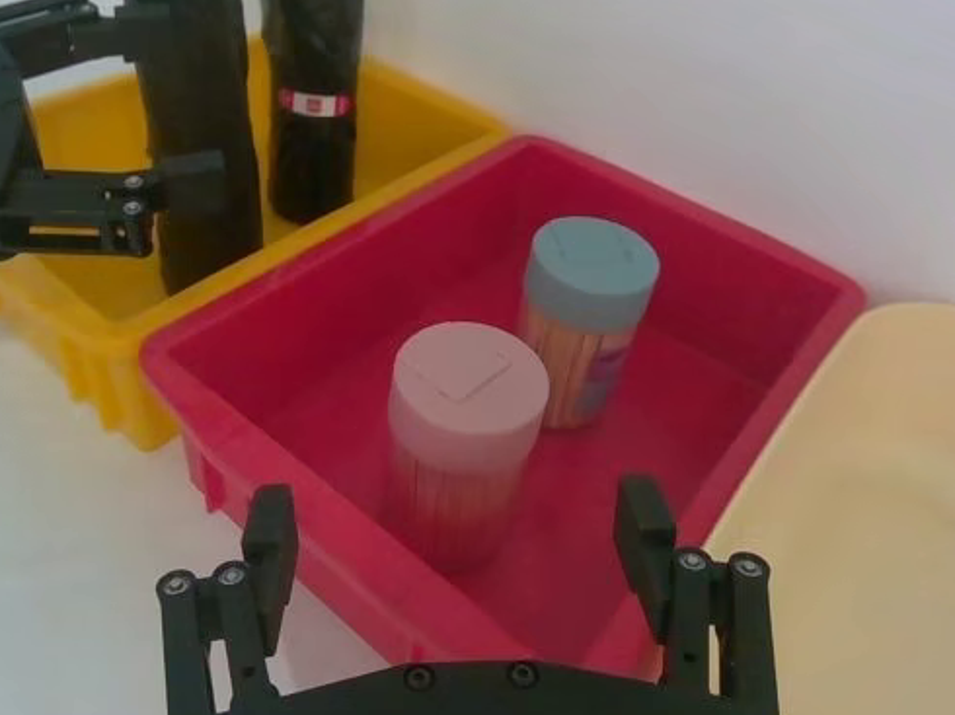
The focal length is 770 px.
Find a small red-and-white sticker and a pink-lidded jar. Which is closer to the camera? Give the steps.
Small red-and-white sticker: pixel (312, 106), depth ≈ 37.0 cm
Pink-lidded jar: pixel (468, 394), depth ≈ 23.0 cm
Compare the depths: 23.0 < 37.0
Closer to the camera: pink-lidded jar
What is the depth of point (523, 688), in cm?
10.7
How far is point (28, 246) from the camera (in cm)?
21.1
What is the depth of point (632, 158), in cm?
36.5
